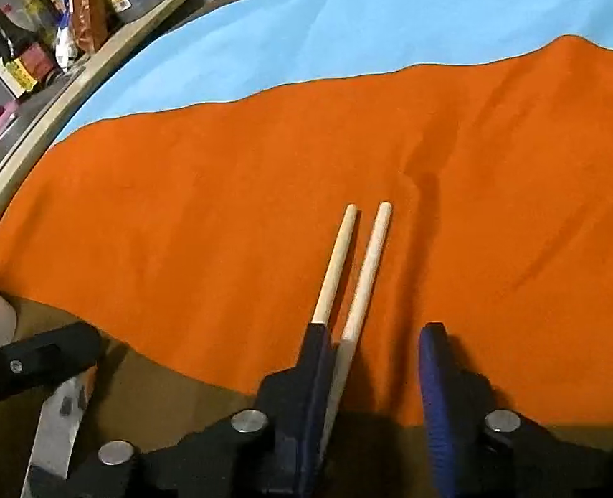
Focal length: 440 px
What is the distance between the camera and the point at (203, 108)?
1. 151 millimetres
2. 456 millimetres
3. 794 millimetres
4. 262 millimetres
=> 4
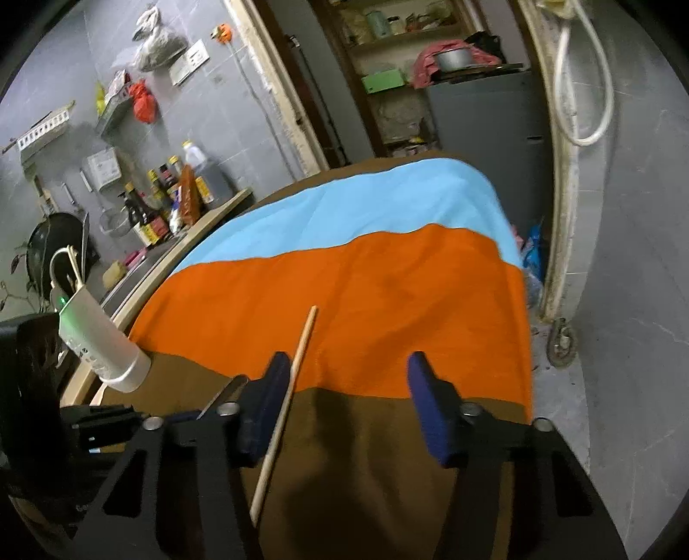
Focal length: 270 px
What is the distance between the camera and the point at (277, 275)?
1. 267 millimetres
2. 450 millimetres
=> 1
